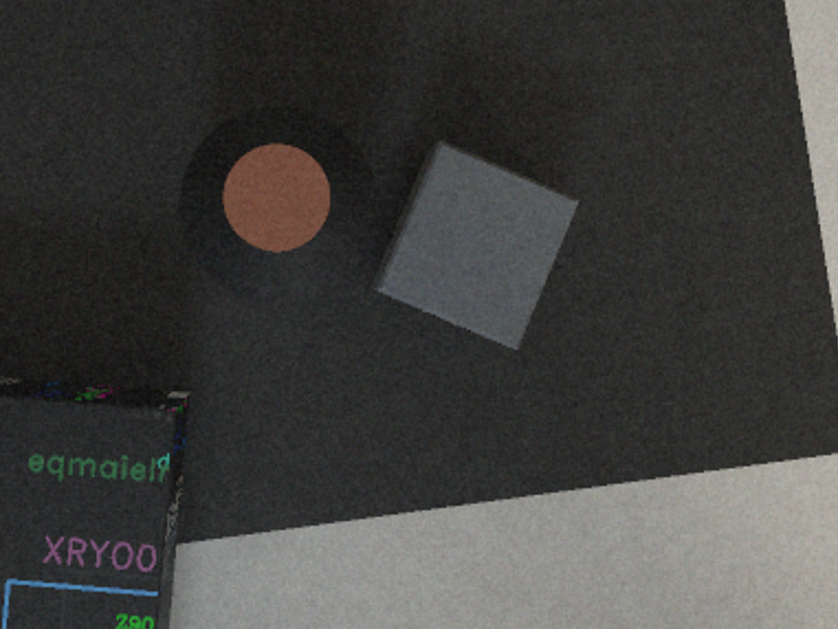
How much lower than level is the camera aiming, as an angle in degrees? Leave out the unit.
84
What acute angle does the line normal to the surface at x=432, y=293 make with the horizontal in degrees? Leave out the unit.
89
